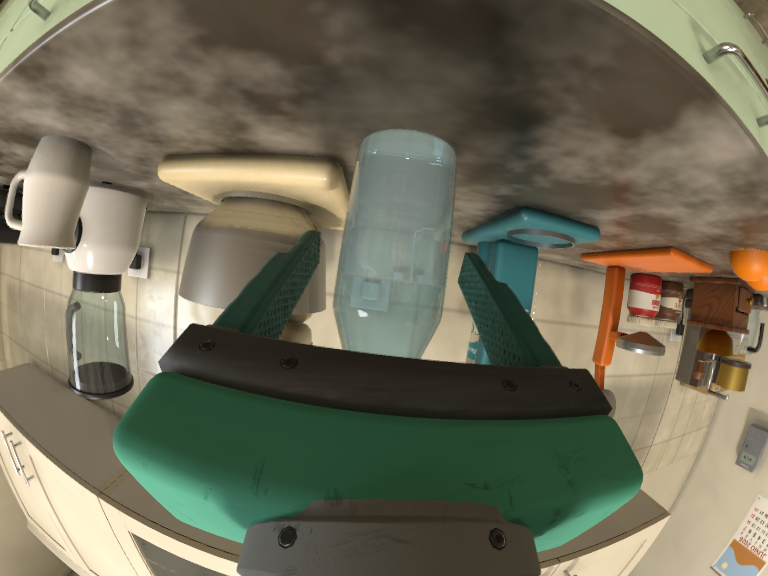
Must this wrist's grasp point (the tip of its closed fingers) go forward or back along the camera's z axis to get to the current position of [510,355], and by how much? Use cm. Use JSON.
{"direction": "back", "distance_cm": 9.0}

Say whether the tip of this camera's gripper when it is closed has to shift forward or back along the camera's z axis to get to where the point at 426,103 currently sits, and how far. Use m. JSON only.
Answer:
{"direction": "back", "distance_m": 0.067}

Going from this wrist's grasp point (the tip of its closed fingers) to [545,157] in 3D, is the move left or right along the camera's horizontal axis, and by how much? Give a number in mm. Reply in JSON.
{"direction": "right", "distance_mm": 105}

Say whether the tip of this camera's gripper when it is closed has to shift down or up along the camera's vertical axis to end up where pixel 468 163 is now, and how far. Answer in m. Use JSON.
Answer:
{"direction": "up", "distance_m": 0.075}

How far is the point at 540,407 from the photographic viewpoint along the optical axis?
0.220 ft

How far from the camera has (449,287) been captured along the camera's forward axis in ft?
2.192

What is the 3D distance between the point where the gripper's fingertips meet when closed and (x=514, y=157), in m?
0.114

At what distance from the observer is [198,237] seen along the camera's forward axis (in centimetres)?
25.9

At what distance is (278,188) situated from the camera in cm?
25.7

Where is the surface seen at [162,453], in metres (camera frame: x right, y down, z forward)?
(-0.042, 0.032, 0.040)

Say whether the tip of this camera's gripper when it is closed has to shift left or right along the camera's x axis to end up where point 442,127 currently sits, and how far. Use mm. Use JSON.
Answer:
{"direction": "right", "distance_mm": 31}

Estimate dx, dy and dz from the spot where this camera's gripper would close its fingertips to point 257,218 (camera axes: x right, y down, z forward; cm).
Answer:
(-12.6, -4.5, 5.7)

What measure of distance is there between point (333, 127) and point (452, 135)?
7.9cm

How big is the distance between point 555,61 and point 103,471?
98.4 cm

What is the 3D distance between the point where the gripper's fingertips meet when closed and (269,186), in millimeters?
138

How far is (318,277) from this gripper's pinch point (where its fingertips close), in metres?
0.130

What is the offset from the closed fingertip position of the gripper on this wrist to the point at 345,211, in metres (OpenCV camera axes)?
(-0.052, -0.072, 0.150)

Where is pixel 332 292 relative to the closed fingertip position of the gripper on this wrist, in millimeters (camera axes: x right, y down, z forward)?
(-119, 31, 451)

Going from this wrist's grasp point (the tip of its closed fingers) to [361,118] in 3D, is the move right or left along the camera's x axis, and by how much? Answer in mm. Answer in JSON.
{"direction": "left", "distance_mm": 19}

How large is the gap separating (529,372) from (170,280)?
2.674 feet
